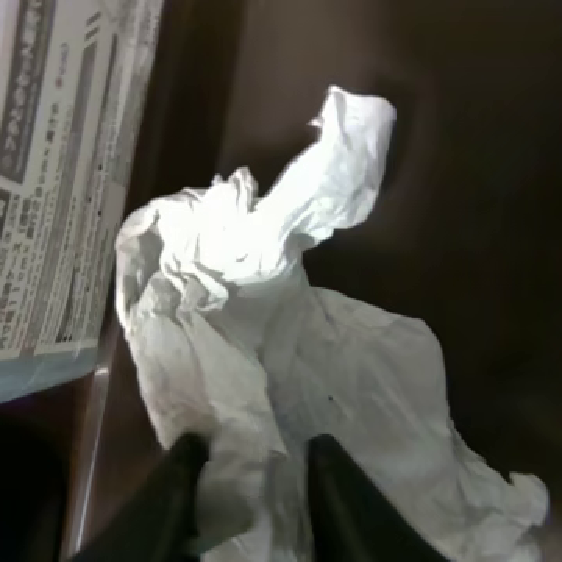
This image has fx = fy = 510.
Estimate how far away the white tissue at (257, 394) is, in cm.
10.6
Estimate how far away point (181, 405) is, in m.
0.09
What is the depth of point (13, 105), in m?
0.07
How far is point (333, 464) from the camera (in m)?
0.08
